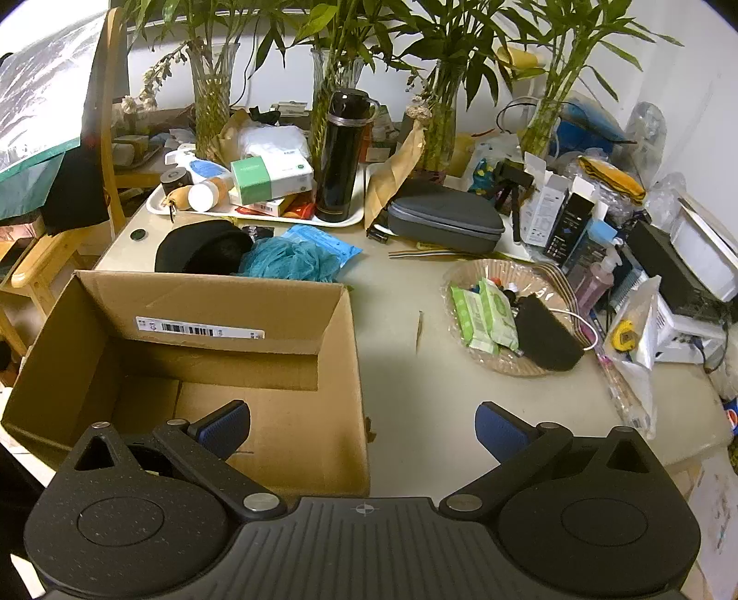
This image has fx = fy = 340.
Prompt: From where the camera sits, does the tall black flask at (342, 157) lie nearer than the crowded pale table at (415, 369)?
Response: no

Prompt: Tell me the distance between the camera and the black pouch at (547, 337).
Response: 440 mm

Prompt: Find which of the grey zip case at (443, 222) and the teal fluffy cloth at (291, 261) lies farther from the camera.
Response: the grey zip case

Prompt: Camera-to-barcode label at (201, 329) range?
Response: 288 mm

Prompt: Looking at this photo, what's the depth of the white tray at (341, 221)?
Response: 613 mm

